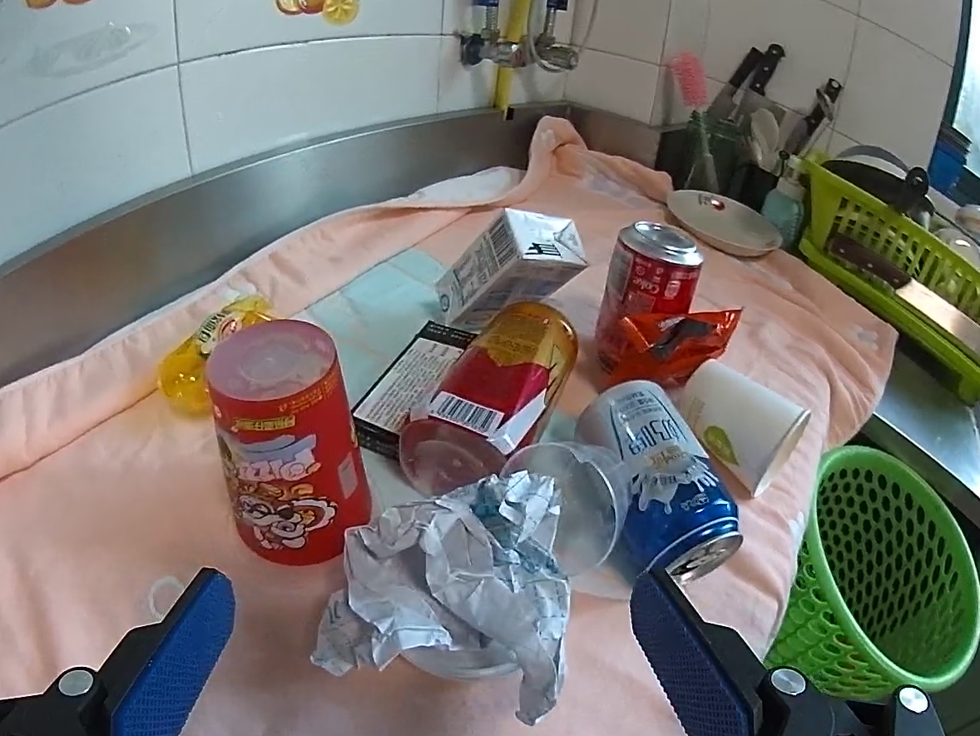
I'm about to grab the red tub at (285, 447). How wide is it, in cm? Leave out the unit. 6.0
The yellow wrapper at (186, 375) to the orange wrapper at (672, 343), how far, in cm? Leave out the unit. 32.6
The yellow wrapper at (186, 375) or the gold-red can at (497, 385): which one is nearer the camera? gold-red can
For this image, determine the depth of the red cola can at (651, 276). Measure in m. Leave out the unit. 0.314
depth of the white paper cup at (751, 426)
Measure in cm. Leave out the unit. 28.4
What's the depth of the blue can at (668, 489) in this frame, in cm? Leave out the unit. 23.7
